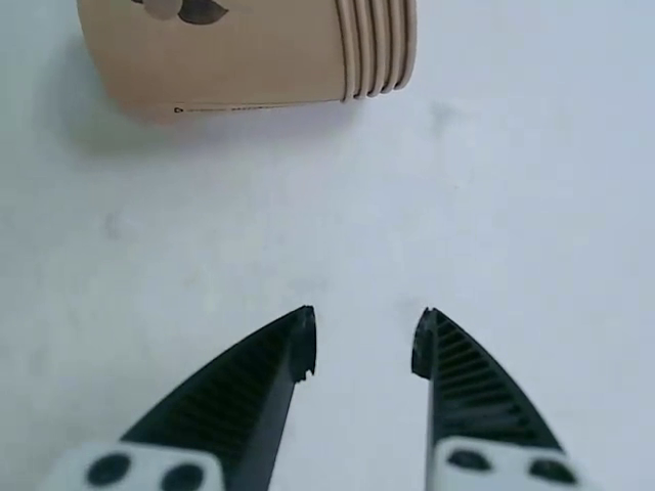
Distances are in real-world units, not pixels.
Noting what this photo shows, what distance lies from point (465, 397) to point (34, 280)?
18.8cm

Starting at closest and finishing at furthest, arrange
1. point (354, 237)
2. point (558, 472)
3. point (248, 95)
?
point (558, 472), point (248, 95), point (354, 237)

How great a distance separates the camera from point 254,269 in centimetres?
21.8

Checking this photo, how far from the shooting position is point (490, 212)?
0.237 m

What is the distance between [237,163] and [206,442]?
0.495 ft

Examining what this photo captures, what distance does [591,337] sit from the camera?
0.822 feet

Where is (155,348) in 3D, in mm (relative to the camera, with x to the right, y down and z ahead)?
(-76, 50, 213)

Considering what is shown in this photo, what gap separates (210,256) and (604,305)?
0.683ft

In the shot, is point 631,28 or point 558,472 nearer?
point 558,472

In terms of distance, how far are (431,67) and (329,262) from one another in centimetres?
10.8

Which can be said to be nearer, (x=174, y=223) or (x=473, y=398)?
(x=473, y=398)

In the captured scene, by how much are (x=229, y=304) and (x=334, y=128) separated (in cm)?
9.7

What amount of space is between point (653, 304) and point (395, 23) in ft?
0.703

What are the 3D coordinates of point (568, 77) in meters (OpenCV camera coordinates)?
(0.126, -0.083, 0.239)

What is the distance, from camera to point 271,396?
0.099m

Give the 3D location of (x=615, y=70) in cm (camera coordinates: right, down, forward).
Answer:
(15.4, -8.9, 24.3)

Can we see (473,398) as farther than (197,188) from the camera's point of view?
No

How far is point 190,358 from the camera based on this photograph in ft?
0.710

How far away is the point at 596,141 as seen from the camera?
0.800ft

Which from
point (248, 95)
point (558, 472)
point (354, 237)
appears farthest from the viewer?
point (354, 237)

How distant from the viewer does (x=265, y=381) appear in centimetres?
10.2

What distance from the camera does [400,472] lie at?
0.239 m

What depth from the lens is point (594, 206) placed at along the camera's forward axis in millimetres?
246
